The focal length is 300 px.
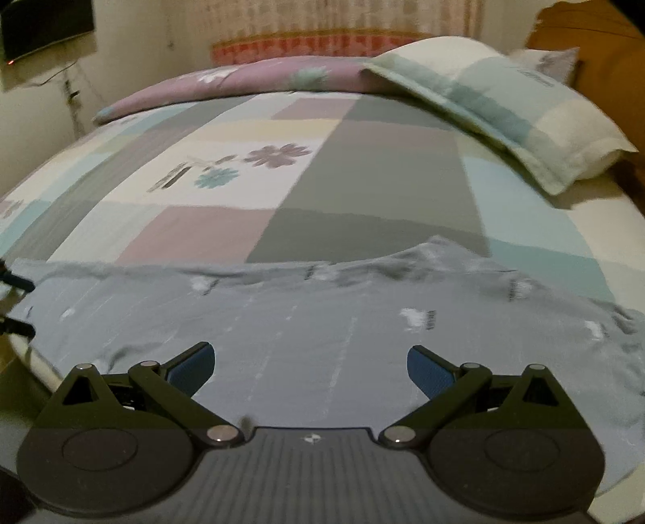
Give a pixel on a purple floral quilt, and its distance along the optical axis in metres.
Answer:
(226,81), 0.866 metres

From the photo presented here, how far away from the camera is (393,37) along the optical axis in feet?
5.593

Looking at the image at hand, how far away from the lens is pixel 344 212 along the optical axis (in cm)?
33.7

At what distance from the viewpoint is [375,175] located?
0.397 meters

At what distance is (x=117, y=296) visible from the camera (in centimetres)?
26.0

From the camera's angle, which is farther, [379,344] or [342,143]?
[342,143]

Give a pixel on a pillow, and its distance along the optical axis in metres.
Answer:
[504, 109], 0.407 metres

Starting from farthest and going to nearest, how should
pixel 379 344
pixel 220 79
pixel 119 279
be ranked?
1. pixel 220 79
2. pixel 119 279
3. pixel 379 344

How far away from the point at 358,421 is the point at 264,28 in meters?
2.758

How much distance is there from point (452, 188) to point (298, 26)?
2.381 meters

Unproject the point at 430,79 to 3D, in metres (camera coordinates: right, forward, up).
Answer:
(0.274, 0.563, 0.472)

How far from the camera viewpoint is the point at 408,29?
5.306 ft

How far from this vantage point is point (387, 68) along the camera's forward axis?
2.213 feet

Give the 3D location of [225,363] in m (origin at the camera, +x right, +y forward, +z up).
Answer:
(-0.066, 0.209, -0.063)

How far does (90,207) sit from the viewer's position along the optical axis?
416mm

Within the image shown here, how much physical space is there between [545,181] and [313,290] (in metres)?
0.399

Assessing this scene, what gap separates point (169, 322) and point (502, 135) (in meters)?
0.583

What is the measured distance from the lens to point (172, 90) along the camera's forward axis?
92.9 centimetres
